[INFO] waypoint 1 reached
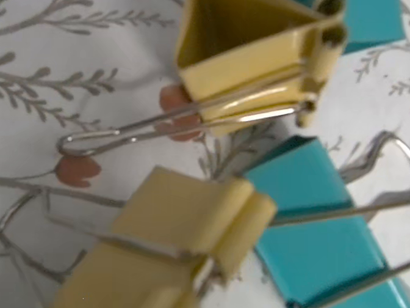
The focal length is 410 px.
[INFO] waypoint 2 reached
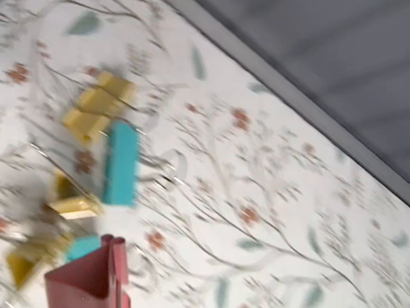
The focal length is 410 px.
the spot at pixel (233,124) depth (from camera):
36 centimetres
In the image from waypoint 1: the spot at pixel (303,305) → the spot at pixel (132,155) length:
6 centimetres
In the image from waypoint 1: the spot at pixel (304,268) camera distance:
11 centimetres
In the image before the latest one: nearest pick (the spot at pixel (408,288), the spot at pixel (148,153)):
the spot at pixel (148,153)
